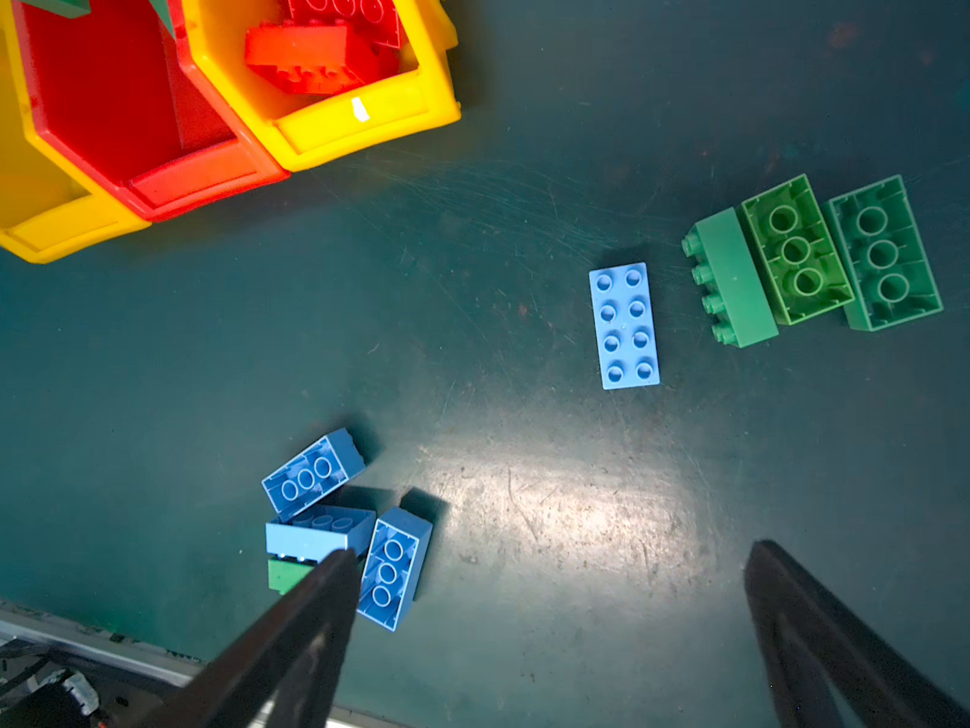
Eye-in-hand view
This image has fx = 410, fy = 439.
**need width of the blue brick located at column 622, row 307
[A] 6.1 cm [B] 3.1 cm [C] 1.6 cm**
[B]

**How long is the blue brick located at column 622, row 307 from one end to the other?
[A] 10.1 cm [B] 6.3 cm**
[B]

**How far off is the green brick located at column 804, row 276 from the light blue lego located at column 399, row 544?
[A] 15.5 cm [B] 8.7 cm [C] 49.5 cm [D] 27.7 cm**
[D]

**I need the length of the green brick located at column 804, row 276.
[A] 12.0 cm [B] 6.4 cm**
[B]

